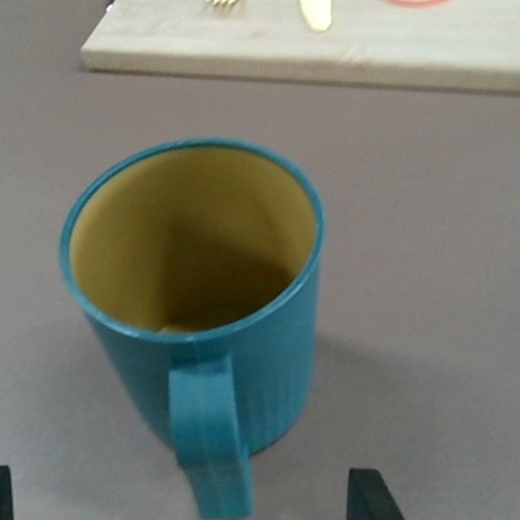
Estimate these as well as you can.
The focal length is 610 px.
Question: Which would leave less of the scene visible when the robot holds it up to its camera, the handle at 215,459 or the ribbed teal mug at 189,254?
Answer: the ribbed teal mug

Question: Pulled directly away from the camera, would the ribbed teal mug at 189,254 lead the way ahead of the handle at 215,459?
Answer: yes

